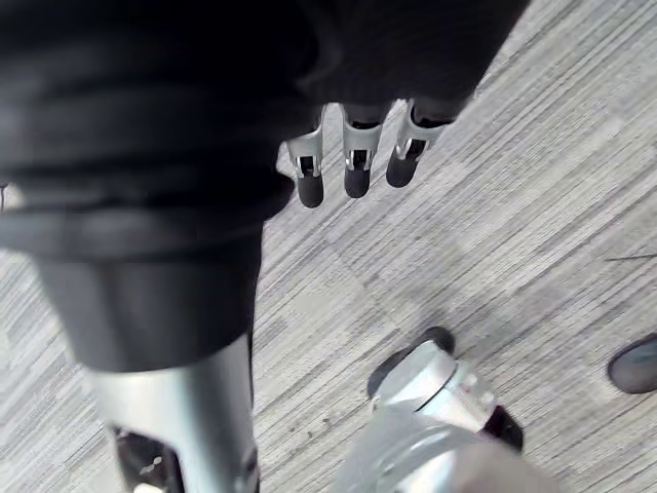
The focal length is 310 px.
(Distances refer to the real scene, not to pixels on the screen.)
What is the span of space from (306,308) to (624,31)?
707mm

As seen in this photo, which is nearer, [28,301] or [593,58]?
[593,58]

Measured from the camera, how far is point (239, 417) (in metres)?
0.063

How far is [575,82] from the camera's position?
50.7 cm

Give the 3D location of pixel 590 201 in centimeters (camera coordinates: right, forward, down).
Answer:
(42.5, 49.2, -8.5)

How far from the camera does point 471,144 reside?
21.53 inches

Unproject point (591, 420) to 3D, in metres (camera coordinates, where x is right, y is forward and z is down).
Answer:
(0.420, 0.479, 0.256)

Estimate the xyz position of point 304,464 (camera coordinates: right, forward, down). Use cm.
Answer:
(-3.1, 60.0, 40.1)

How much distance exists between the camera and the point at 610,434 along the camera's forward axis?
1.546 ft

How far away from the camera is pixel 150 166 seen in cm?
4.5

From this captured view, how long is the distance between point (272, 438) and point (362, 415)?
7.68 inches

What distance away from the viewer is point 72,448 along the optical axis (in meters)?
0.777

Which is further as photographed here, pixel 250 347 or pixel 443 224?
pixel 443 224

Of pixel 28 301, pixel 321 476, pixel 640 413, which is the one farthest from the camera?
pixel 28 301

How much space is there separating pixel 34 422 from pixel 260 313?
754 millimetres

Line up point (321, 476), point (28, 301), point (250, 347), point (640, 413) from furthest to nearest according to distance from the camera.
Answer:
point (28, 301), point (321, 476), point (640, 413), point (250, 347)

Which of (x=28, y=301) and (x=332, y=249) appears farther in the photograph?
(x=28, y=301)

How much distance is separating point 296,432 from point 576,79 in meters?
0.789

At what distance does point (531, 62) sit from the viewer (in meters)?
0.529

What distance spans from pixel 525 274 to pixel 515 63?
1.182 ft

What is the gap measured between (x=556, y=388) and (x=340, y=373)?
349 mm

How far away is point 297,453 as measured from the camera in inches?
23.85

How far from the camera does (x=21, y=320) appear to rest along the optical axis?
0.892 meters
